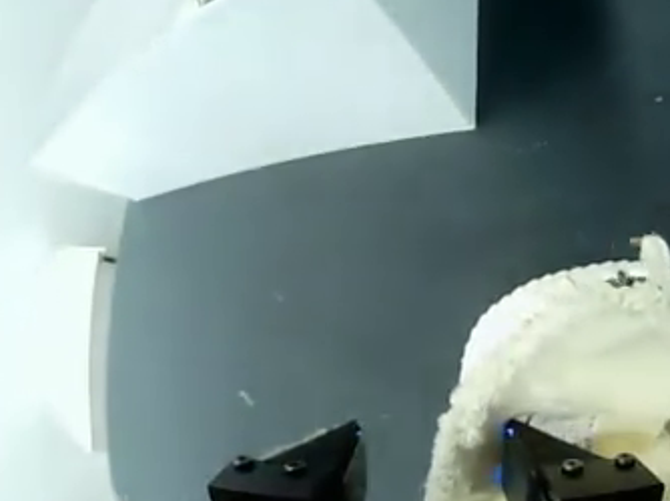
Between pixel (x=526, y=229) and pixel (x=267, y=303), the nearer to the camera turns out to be pixel (x=526, y=229).
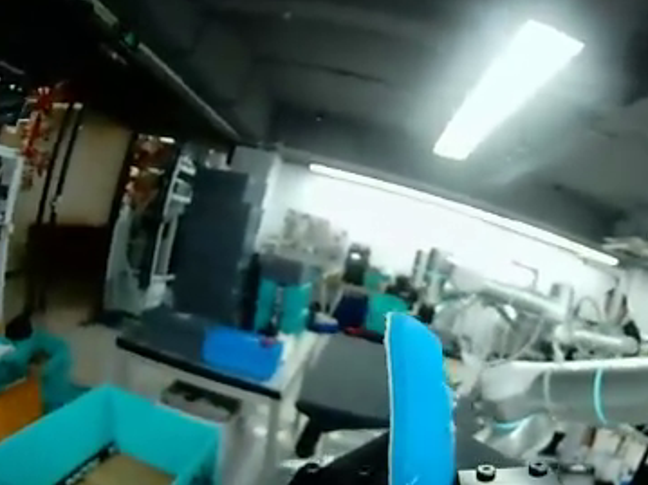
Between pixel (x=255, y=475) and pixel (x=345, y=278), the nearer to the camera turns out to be pixel (x=255, y=475).
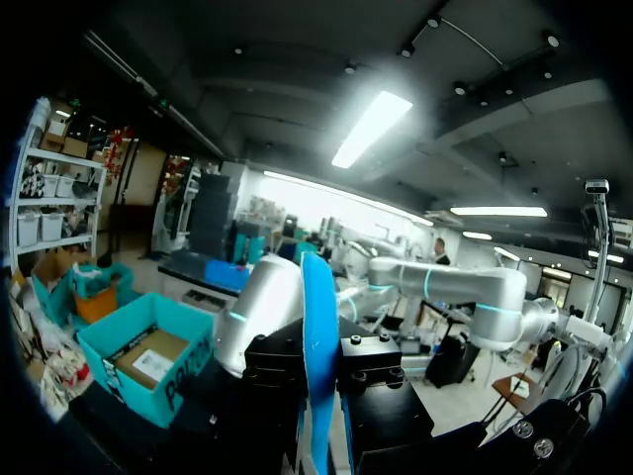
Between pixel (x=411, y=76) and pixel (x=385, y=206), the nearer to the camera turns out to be pixel (x=411, y=76).
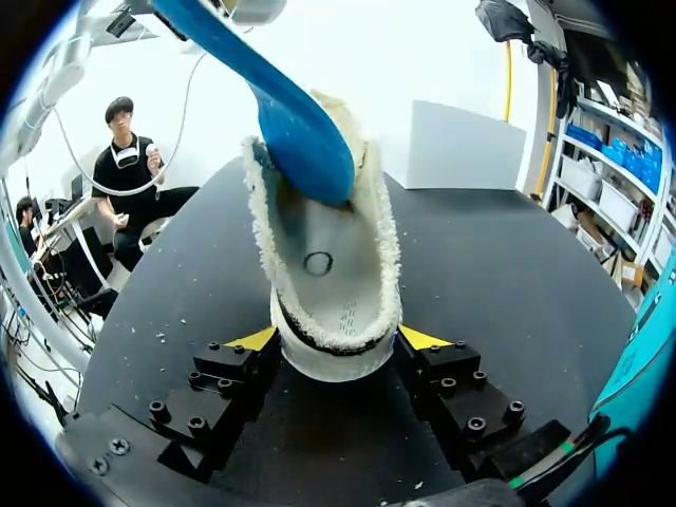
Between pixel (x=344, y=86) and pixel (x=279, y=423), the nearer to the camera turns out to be pixel (x=279, y=423).
